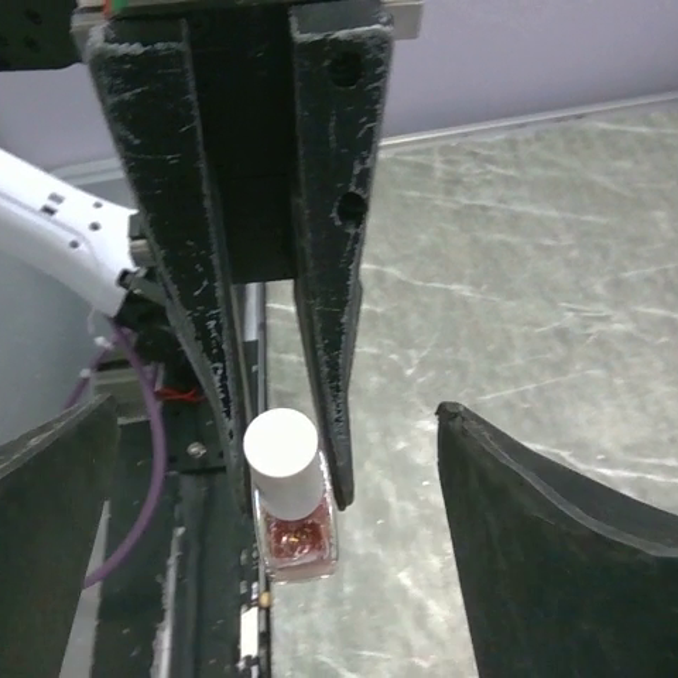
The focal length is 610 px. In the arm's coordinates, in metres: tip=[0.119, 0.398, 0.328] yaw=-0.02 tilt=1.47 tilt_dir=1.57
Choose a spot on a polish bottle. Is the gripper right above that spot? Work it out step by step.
Polish bottle: pixel (288, 466)
Going straight down, the gripper lands at: (377, 626)
Gap right in the picture ≈ 0.006 m, ignoring height (the point only appears left of the landing spot because of the viewpoint)
Gap up in the picture ≈ -0.019 m, ignoring height (the point only appears above the landing spot because of the viewpoint)
Picture right, in the arm's axes = (cos(yaw), sin(yaw)) = (cos(-0.02), sin(-0.02)) = (1.000, -0.020)
Picture up, in the arm's axes = (-sin(yaw), cos(yaw)) = (0.020, 1.000)
Move = gap right · picture right + gap up · picture up = 0.006 · (1.000, -0.020) + (-0.019) · (0.020, 1.000) = (0.006, -0.019) m
Goal = tip + move = (0.119, 0.398) + (0.006, -0.019) = (0.125, 0.379) m
Length of the move = √(0.006² + (-0.019)²) = 0.01992 m
Lined up (within 0.02 m)? 0.01992 < 0.02, so yes
